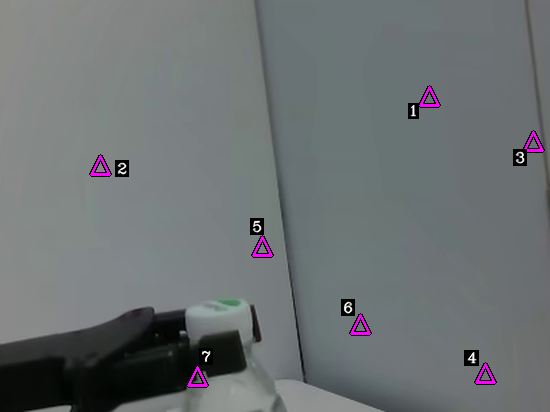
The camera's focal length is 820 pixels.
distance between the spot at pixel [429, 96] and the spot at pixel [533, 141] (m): 0.117
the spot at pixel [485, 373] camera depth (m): 0.694
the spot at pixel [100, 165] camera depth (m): 0.851
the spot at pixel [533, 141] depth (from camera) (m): 0.608
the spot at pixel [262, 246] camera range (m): 0.945
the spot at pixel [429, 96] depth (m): 0.700
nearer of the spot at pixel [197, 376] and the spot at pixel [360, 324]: spot at pixel [197, 376]
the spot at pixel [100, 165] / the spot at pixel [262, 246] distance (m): 0.213
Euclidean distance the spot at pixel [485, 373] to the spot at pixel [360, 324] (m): 0.182
